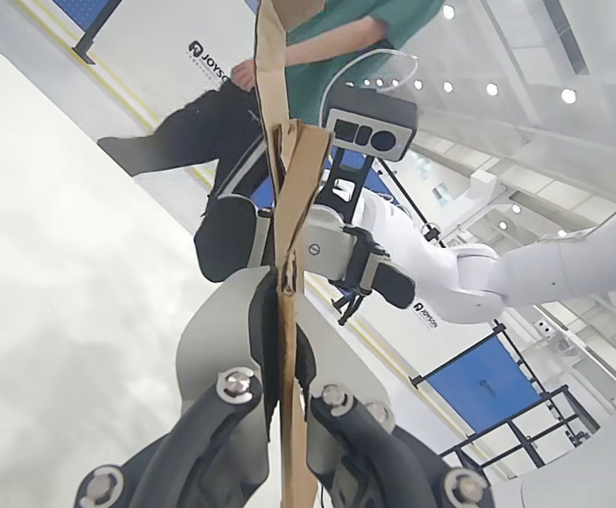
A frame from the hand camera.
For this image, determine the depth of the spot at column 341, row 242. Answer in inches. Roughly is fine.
~11 inches.
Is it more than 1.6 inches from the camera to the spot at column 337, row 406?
Yes.
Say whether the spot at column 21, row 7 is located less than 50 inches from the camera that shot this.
No.
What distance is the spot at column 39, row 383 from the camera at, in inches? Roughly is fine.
~10 inches.
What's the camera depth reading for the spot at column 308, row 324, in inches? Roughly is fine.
~4 inches.
